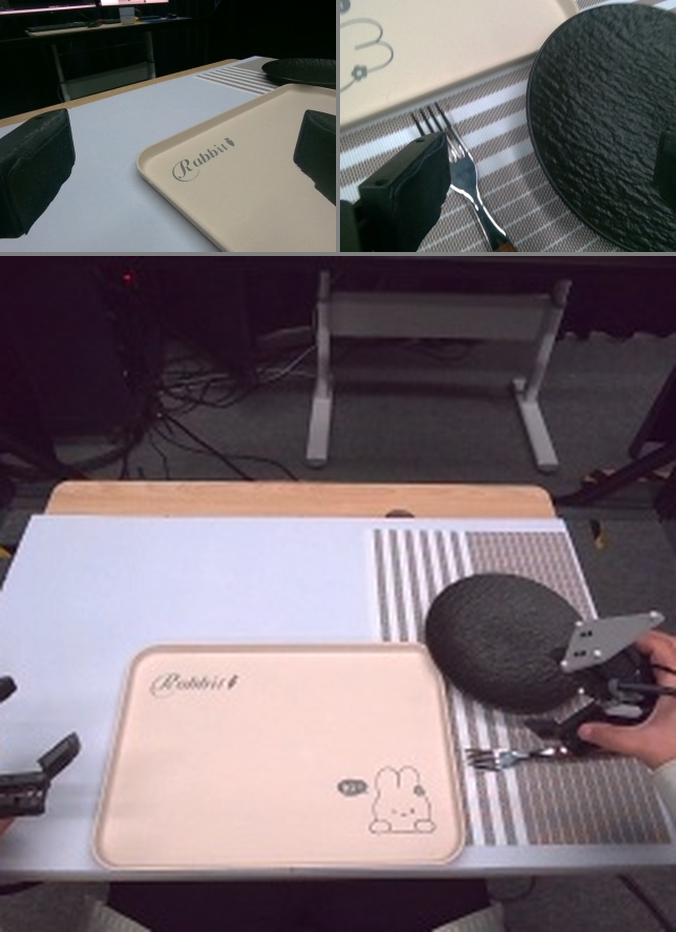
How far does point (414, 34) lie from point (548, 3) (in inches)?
4.82

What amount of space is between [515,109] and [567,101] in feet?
0.136

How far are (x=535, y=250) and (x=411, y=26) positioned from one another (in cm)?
19.8

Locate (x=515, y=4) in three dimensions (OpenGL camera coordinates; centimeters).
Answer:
(0.7, 11.1, -22.6)

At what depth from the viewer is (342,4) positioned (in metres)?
0.211

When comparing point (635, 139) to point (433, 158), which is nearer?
point (433, 158)

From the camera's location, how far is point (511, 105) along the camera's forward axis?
0.650 feet

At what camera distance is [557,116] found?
180 mm

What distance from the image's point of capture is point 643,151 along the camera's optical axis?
0.184 metres

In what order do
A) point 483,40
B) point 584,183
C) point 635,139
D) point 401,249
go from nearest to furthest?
point 401,249 → point 584,183 → point 635,139 → point 483,40

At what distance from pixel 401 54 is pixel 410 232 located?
16.6 centimetres

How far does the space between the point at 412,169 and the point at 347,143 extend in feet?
0.434

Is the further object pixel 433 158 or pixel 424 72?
pixel 424 72

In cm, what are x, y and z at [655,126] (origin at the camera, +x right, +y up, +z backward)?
(12.0, 0.0, -19.2)

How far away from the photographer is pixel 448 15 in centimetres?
21.7

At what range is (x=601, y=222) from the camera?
0.502 feet

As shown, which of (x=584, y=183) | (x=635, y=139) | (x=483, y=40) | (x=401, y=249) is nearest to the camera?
(x=401, y=249)

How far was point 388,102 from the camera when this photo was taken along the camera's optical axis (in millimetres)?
188

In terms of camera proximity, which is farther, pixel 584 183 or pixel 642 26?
pixel 642 26

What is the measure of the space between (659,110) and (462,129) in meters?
0.162

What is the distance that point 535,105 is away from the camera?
17.6cm

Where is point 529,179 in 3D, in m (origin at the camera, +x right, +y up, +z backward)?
(0.016, -0.039, -0.180)

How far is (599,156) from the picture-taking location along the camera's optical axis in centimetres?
17.8
